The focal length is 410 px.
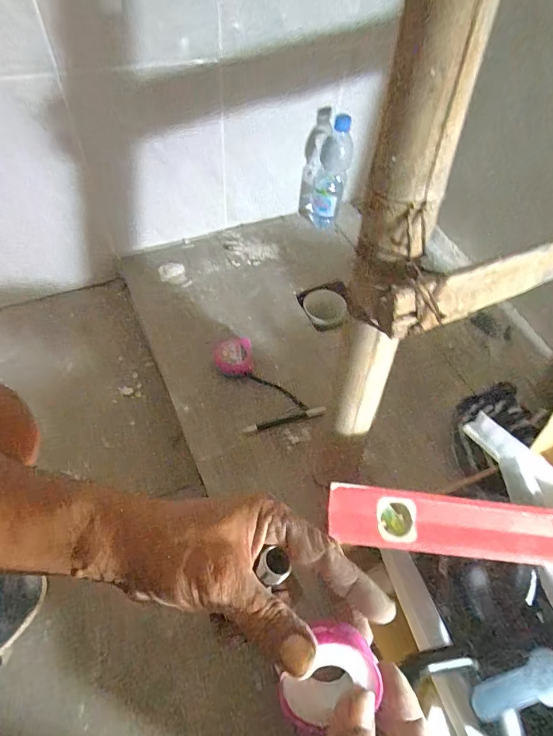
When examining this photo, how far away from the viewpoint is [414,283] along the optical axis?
1.189 feet

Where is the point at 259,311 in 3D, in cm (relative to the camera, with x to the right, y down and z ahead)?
(-3.5, -11.6, 82.7)

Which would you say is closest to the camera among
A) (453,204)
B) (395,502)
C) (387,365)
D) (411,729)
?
(411,729)

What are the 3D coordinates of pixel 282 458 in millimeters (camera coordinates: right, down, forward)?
(10, 146, 655)

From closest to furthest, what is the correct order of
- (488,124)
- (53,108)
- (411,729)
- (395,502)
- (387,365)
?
(411,729)
(395,502)
(387,365)
(53,108)
(488,124)

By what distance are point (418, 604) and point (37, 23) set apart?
863 mm

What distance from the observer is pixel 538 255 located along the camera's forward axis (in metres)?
0.387

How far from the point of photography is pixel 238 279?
867mm

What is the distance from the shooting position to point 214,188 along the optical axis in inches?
34.58

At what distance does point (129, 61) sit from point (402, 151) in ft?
1.738

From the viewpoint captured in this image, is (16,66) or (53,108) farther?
(53,108)

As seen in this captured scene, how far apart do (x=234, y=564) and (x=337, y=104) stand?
0.888 meters

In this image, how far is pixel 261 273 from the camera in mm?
881

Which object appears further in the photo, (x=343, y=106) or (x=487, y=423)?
(x=343, y=106)

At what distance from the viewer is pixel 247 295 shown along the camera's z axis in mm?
848

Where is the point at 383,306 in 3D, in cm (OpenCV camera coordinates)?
(10.7, -6.1, 40.3)

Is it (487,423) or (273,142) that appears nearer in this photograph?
(487,423)

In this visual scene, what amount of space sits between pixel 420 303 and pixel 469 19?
20.4cm

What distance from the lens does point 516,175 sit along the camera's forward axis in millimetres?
836

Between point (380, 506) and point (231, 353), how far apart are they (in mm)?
375

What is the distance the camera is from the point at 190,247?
0.892 meters

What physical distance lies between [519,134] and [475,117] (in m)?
0.113

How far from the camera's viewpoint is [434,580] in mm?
508
